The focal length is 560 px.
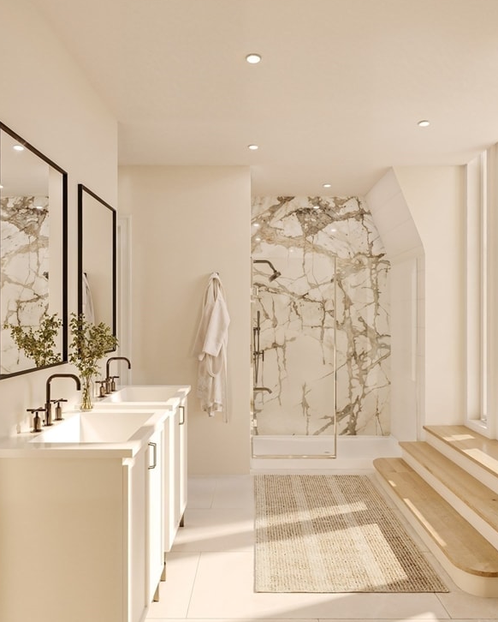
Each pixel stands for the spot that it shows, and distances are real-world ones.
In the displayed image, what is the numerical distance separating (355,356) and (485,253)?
1.73 meters

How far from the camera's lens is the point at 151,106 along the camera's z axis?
11.0ft

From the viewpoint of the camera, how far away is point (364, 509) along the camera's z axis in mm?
3857

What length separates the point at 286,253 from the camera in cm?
566

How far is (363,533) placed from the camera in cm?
343

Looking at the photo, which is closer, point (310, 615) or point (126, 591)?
point (126, 591)

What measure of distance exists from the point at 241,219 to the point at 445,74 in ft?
6.87

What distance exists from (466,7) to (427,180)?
2461 mm

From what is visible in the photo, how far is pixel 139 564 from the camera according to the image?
2065 mm

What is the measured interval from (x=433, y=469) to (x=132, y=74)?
10.5 feet

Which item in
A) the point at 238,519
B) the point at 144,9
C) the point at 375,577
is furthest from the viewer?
the point at 238,519

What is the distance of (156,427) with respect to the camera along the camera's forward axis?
2356mm

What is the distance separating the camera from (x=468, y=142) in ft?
13.3

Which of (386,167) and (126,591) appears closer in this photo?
(126,591)

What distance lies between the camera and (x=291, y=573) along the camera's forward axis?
2.89m

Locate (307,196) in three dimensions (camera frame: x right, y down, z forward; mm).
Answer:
(600, -1169, 5710)

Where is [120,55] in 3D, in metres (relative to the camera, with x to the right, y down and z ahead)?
(-0.63, -1.24, 2.72)

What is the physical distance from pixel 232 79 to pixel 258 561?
261 centimetres

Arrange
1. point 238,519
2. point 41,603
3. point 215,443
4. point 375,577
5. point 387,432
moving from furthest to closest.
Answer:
1. point 387,432
2. point 215,443
3. point 238,519
4. point 375,577
5. point 41,603

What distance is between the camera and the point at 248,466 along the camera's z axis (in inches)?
182

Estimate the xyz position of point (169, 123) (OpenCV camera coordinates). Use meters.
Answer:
(-0.52, -1.22, 3.65)

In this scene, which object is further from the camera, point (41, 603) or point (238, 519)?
point (238, 519)

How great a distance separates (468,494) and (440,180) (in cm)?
261
